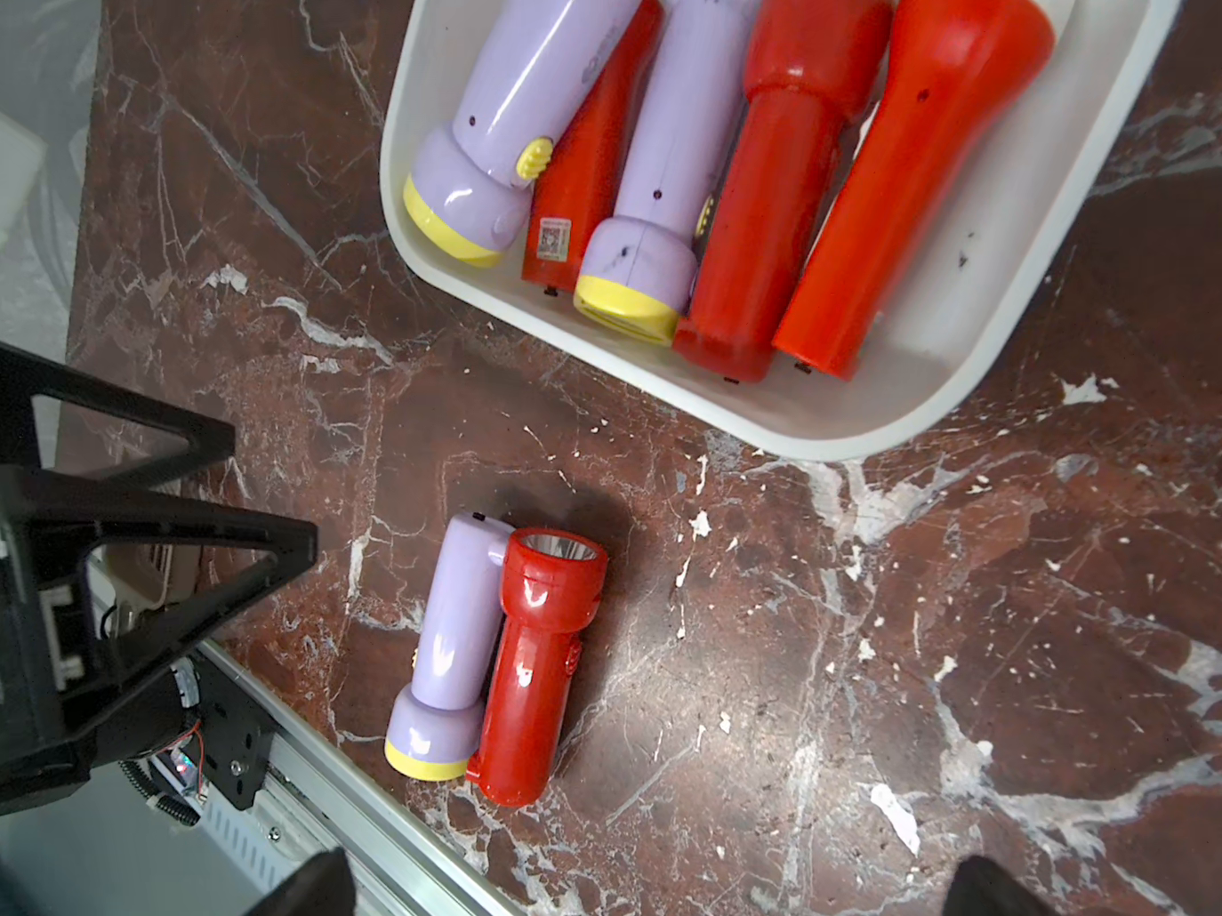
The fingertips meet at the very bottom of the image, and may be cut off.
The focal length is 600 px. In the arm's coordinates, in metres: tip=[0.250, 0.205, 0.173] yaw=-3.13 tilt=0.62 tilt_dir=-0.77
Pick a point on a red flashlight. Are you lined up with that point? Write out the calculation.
Red flashlight: at (553, 565)
Spot straight below the gripper: (831, 656)
Gap right in the picture: about -0.106 m
Gap up in the picture: about 0.033 m
Picture right, in the arm's axes = (cos(yaw), sin(yaw)) = (cos(-3.13), sin(-3.13)) = (-1.000, -0.012)
Picture up, in the arm's axes = (-sin(yaw), cos(yaw)) = (0.012, -1.000)
Move = gap right * picture right + gap up * picture up = -0.106 * (-1.000, -0.012) + 0.033 * (0.012, -1.000) = (0.106, -0.032) m
New position = tip + move = (0.250, 0.205) + (0.106, -0.032) = (0.356, 0.173) m
Distance to move = sqrt(0.106^2 + (-0.032)^2) = 0.111 m
Lined up (within 0.02 m)? 0.111 >= 0.02, so no
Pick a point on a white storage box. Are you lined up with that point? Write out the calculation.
White storage box: at (933, 346)
Spot straight below the gripper: (831, 656)
Gap right in the picture: about 0.034 m
Gap up in the picture: about 0.111 m
Picture right, in the arm's axes = (cos(yaw), sin(yaw)) = (cos(-3.13), sin(-3.13)) = (-1.000, -0.012)
Picture up, in the arm's axes = (-sin(yaw), cos(yaw)) = (0.012, -1.000)
Move = gap right * picture right + gap up * picture up = 0.034 * (-1.000, -0.012) + 0.111 * (0.012, -1.000) = (-0.033, -0.111) m
New position = tip + move = (0.250, 0.205) + (-0.033, -0.111) = (0.217, 0.094) m
Distance to move = sqrt((-0.033)^2 + (-0.111)^2) = 0.116 m
Lined up (within 0.02 m)? 0.116 >= 0.02, so no
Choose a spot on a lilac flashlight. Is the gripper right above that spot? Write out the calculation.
Lilac flashlight: at (637, 269)
Spot straight below the gripper: (831, 656)
Gap right in the picture: about -0.062 m
Gap up in the picture: about 0.137 m
Picture right, in the arm's axes = (cos(yaw), sin(yaw)) = (cos(-3.13), sin(-3.13)) = (-1.000, -0.012)
Picture up, in the arm's axes = (-sin(yaw), cos(yaw)) = (0.012, -1.000)
Move = gap right * picture right + gap up * picture up = -0.062 * (-1.000, -0.012) + 0.137 * (0.012, -1.000) = (0.064, -0.136) m
New position = tip + move = (0.250, 0.205) + (0.064, -0.136) = (0.314, 0.069) m
Distance to move = sqrt(0.064^2 + (-0.136)^2) = 0.150 m
Lined up (within 0.02 m)? 0.150 >= 0.02, so no
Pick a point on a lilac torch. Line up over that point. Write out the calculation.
Lilac torch: at (482, 157)
Spot straight below the gripper: (831, 656)
Gap right in the picture: about -0.119 m
Gap up in the picture: about 0.178 m
Picture right, in the arm's axes = (cos(yaw), sin(yaw)) = (cos(-3.13), sin(-3.13)) = (-1.000, -0.012)
Picture up, in the arm's axes = (-sin(yaw), cos(yaw)) = (0.012, -1.000)
Move = gap right * picture right + gap up * picture up = -0.119 * (-1.000, -0.012) + 0.178 * (0.012, -1.000) = (0.121, -0.177) m
New position = tip + move = (0.250, 0.205) + (0.121, -0.177) = (0.371, 0.028) m
Distance to move = sqrt(0.121^2 + (-0.177)^2) = 0.214 m
Lined up before moving (within 0.02 m)? 0.214 >= 0.02, so no
